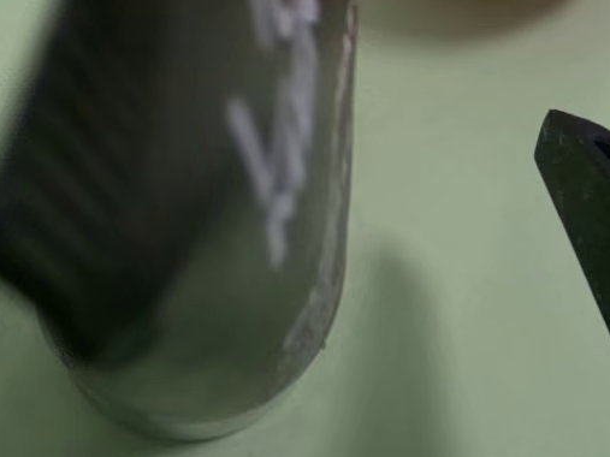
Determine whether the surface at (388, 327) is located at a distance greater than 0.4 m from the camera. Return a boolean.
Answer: false
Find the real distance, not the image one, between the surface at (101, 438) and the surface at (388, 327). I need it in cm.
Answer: 5.7 cm
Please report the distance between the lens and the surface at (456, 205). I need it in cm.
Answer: 16.6 cm
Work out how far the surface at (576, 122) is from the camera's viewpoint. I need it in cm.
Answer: 12.1 cm
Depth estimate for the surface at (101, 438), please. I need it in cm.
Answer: 13.6 cm
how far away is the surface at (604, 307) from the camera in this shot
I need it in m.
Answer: 0.113 m
